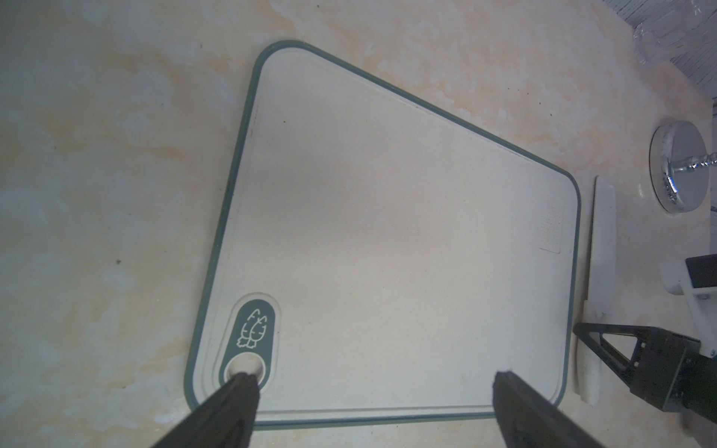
Give the 3D distance separating point (271, 170) and the knife seen at (603, 233).
A. 0.13 m
B. 0.46 m
C. 0.07 m
D. 0.24 m
B. 0.46 m
Is point (243, 152) more distant from the camera than 0.5 m?
A. No
B. Yes
A. No
Determine the distance from point (419, 229) to point (126, 394).
A. 0.44 m
B. 0.24 m
B. 0.24 m
Estimate depth: point (169, 119).
A. 0.17 m
B. 0.38 m
A. 0.17 m
